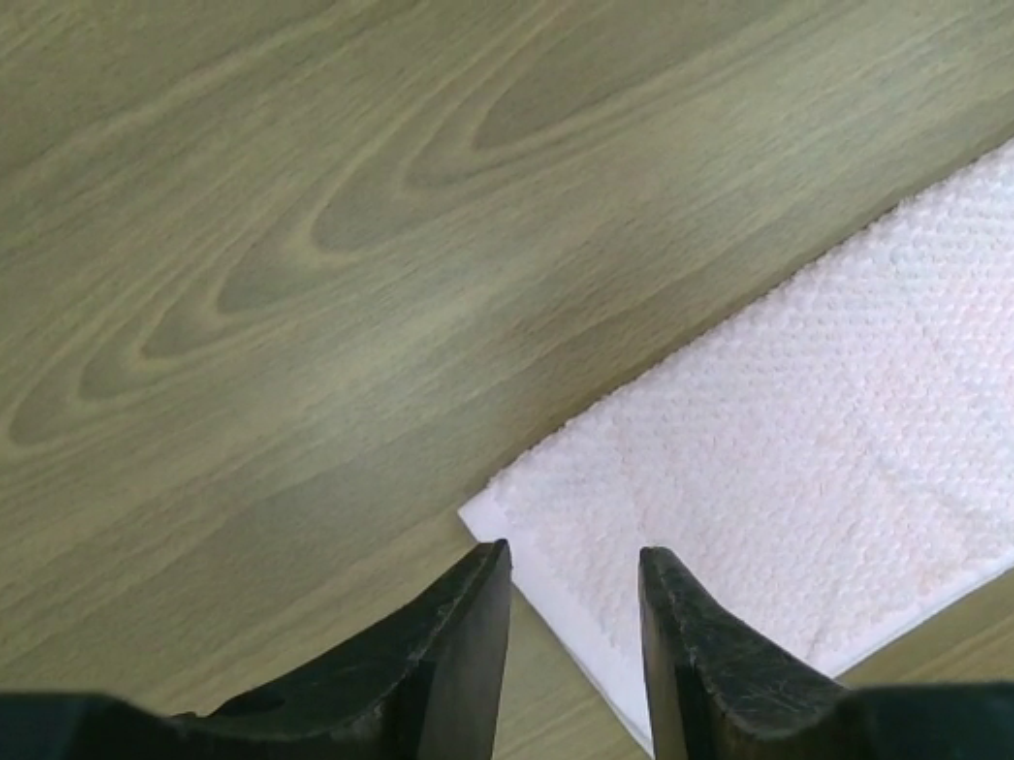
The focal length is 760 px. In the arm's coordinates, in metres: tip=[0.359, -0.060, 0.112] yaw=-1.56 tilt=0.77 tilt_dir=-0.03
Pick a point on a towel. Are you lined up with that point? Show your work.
Towel: at (982, 369)
Going straight down, the gripper lands at: (572, 491)
Error right in the picture ≈ 0.132 m
Error up in the picture ≈ 0.040 m
Picture right, in the arm's axes = (cos(yaw), sin(yaw)) = (cos(-1.56), sin(-1.56)) = (0.011, -1.000)
Picture up, in the arm's axes = (-sin(yaw), cos(yaw)) = (1.000, 0.011)
Move = error right * picture right + error up * picture up = 0.132 * (0.011, -1.000) + 0.040 * (1.000, 0.011) = (0.041, -0.132) m
Target = tip + move = (0.359, -0.060) + (0.041, -0.132) = (0.400, -0.192) m
Distance to move = sqrt(0.041^2 + (-0.132)^2) = 0.138 m
Lined up (within 0.02 m)? 0.138 >= 0.02, so no
